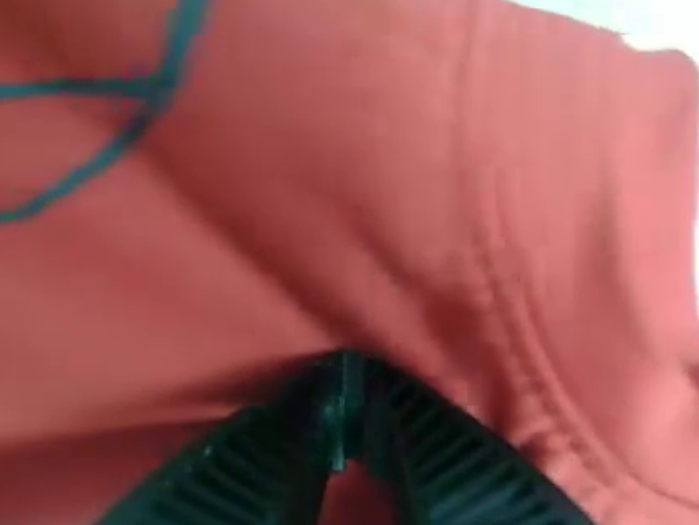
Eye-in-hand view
<question>What depth does the camera see the surface at <560, 398> at? Use cm.</question>
<answer>11.8 cm</answer>
<question>depth of the surface at <353, 381>
Use cm.</question>
<answer>12.1 cm</answer>
<question>distance camera the surface at <216, 250>
Use cm.</question>
<answer>11.9 cm</answer>
<question>What's the depth to the surface at <96, 113>? Use cm.</question>
<answer>11.4 cm</answer>
<question>Where along the depth axis is the surface at <333, 307>, counting from the camera? Use cm.</question>
<answer>12.1 cm</answer>
<question>Checking: how far is the surface at <164, 242> from my camera right now? Use cm.</question>
<answer>11.8 cm</answer>
